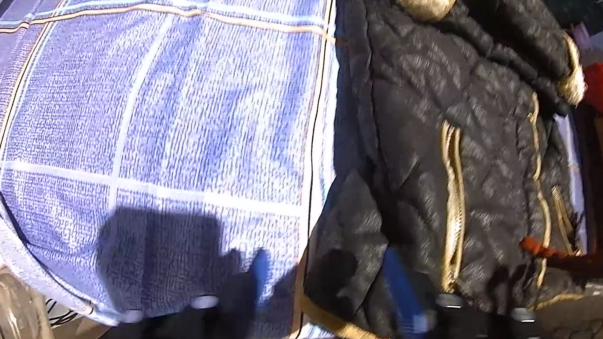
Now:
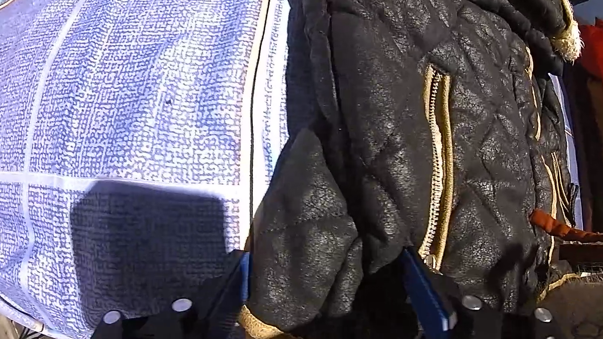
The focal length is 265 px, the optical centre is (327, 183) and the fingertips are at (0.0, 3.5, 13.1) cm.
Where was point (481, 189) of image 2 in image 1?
[480, 220]
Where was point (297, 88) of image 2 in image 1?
[346, 136]
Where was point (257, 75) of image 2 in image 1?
[316, 124]
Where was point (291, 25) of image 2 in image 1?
[340, 82]
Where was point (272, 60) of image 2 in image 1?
[326, 111]
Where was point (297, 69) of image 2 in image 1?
[346, 120]
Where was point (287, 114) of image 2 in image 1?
[337, 155]
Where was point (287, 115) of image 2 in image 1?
[337, 155]
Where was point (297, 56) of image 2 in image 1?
[346, 109]
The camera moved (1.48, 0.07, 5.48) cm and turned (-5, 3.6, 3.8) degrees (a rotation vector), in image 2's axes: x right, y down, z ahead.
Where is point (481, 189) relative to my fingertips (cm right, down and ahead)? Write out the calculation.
Match in image 1: (480, 220)
Lens distortion: too large to triangulate
Depth ≈ 12.4 cm
Right of the camera ≈ 8.2 cm
Down from the camera ≈ 0.3 cm
Offset = (right, down, depth) − fingertips = (8.2, 0.3, 12.4) − (0.0, 3.5, 13.1) = (8.2, -3.2, -0.7) cm
Between the fingers? no
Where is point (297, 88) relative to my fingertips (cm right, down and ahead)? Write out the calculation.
Match in image 1: (346, 136)
Lens distortion: small
With the camera's turn undone = (346, 136) rotated by (5, -3.6, -3.8) degrees = (326, 111)
Parallax in x = 326 − 297 = 29 px
Pixels from centre = 326 − 327 = -1 px
Depth = (focal length × move right − pixels from centre × move ahead) / parallax = (265 × 1.48 − (-1) × 5.48) / 29 = (392.2 − (-5.48)) / 29 = 397.68 / 29 = 13.7 cm
Right of the camera ≈ -1.6 cm
Down from the camera ≈ -5.1 cm
Offset = (right, down, depth) − fingertips = (-1.6, -5.1, 13.7) − (0.0, 3.5, 13.1) = (-1.6, -8.6, 0.6) cm
Between the fingers? no
